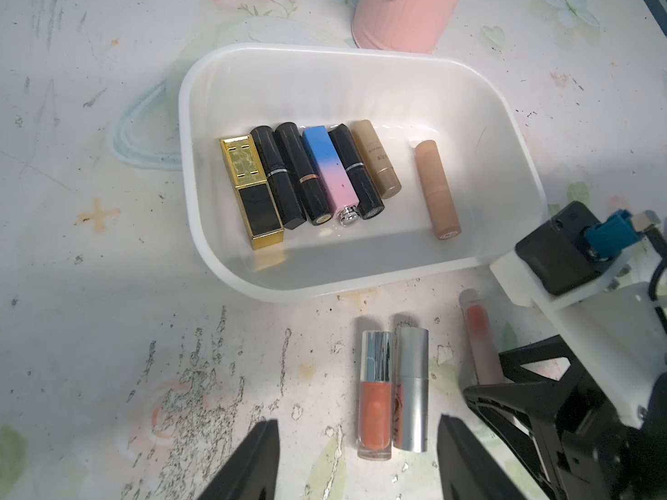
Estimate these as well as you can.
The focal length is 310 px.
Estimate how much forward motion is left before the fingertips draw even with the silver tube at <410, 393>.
~83 mm
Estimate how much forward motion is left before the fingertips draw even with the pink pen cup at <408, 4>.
~262 mm
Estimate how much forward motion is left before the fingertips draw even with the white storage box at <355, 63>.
~210 mm
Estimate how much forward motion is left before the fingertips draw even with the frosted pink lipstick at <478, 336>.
~127 mm
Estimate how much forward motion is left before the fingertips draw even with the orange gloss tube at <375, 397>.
~79 mm
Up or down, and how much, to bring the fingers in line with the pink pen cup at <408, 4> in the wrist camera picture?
Up 146 mm
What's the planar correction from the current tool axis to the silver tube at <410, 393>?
Right 36 mm, then down 88 mm
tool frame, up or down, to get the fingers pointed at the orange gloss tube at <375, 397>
Down
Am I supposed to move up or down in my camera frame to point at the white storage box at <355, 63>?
Up
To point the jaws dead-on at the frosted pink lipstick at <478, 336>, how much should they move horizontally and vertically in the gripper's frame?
Right 96 mm, then down 80 mm
